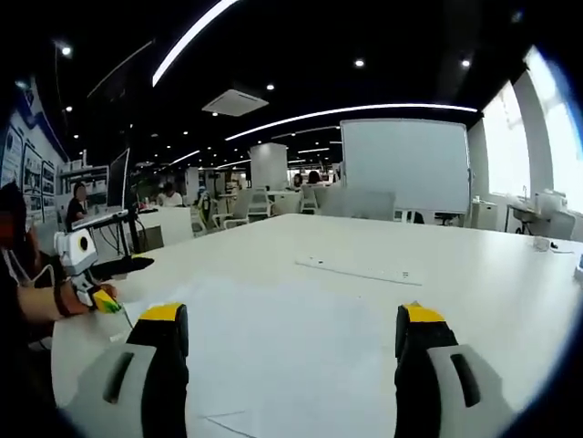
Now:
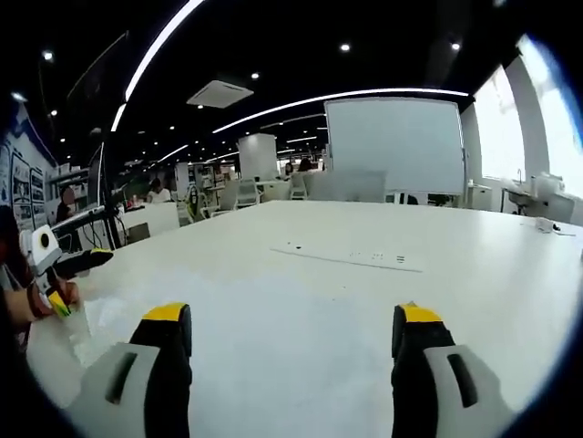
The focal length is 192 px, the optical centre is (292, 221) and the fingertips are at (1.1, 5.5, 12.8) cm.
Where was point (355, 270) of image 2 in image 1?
[364, 283]
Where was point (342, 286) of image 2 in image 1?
[353, 298]
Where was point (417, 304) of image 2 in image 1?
[421, 304]
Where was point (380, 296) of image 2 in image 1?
[385, 306]
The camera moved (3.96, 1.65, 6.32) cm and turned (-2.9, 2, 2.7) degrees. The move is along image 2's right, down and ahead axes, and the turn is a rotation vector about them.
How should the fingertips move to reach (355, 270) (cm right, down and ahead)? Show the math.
Same point in image 1: (364, 283)
Lens distortion: small
Corrected for the turn = (364, 283) rotated by (2.9, -2, -2.7) degrees = (358, 269)
Disparity in x = 358 - 355 = 3 px, too small to triangulate
Depth by eye ≈ 28.1 cm
Right of the camera ≈ 9.9 cm
Down from the camera ≈ 7.6 cm
From the fingertips = (right, down, depth) - fingertips = (9.9, 7.6, 28.1) - (1.1, 5.5, 12.8) = (8.8, 2.1, 15.3) cm
Between the fingers? no
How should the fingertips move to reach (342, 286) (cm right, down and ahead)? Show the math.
Same point in image 1: (353, 298)
Lens distortion: too large to triangulate
Depth by eye ≈ 24.3 cm
Right of the camera ≈ 6.9 cm
Down from the camera ≈ 8.8 cm
From the fingertips = (right, down, depth) - fingertips = (6.9, 8.8, 24.3) - (1.1, 5.5, 12.8) = (5.8, 3.3, 11.5) cm
Between the fingers? no
